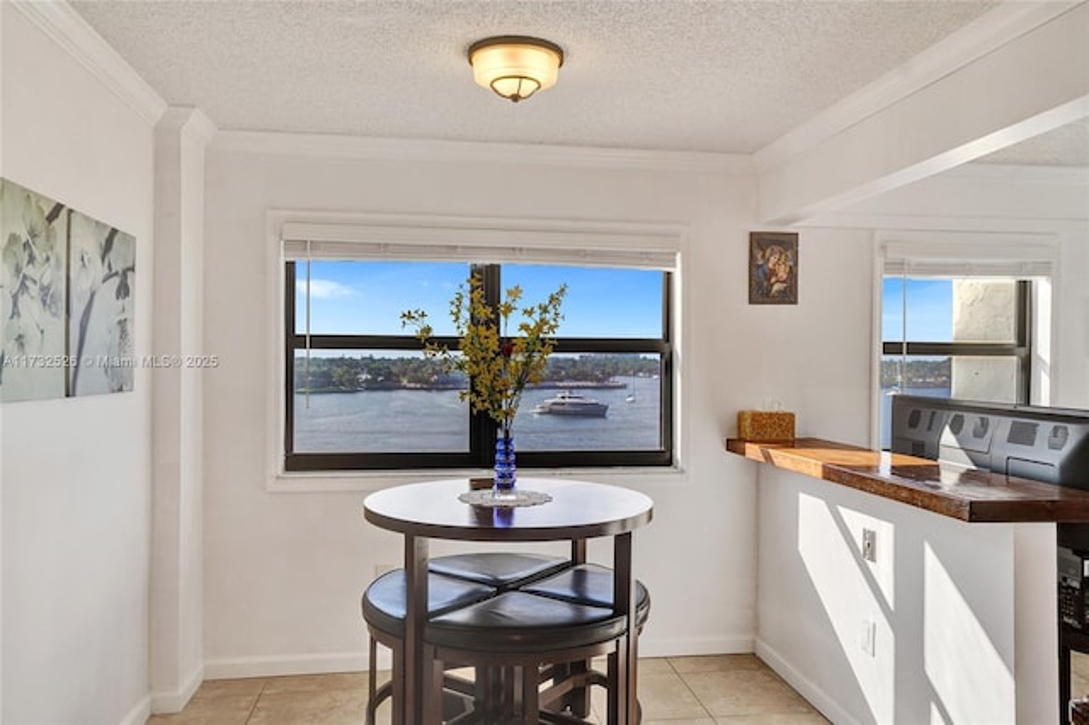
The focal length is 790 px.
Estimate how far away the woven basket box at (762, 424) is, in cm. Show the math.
Opposite edges: (736, 425), (795, 428)
Physical size ≈ 27.7 cm
Size in the image = √((795 - 736)² + (428 - 425)²) = 59 px
Depth = focal length × physical size / size in the image = 790 × 27.7 / 59 = 370.9 cm
